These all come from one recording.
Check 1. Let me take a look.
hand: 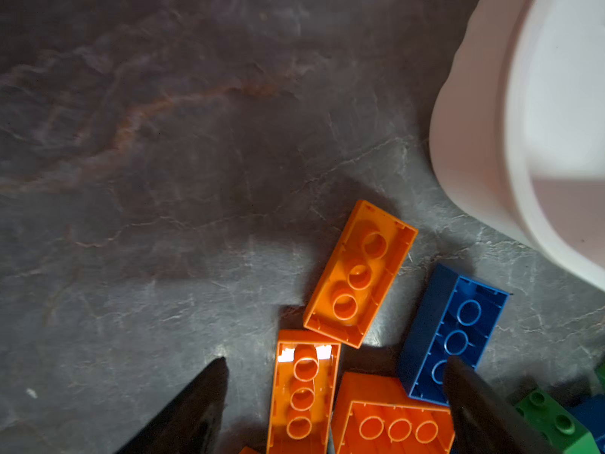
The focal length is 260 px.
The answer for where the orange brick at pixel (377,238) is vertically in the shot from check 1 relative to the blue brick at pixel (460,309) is up.
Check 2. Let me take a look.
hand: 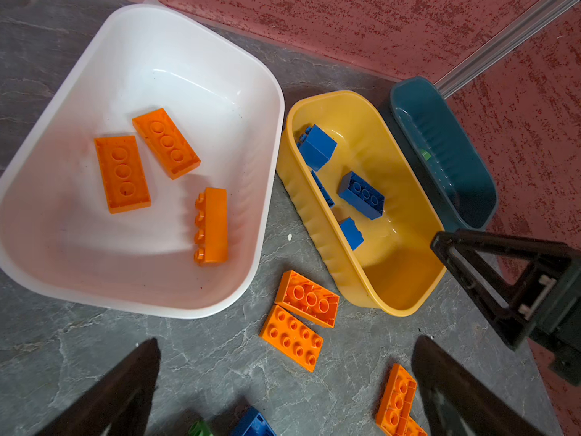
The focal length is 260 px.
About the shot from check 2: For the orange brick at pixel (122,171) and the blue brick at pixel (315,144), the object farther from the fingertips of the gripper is the blue brick.
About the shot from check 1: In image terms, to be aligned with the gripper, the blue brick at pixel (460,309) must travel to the left.
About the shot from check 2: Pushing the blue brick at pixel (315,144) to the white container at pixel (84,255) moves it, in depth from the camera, closer
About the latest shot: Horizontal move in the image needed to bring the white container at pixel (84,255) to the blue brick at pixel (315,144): right.
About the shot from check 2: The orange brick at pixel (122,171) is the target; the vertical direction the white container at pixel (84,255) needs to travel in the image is up.
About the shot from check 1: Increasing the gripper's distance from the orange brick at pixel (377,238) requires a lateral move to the left.
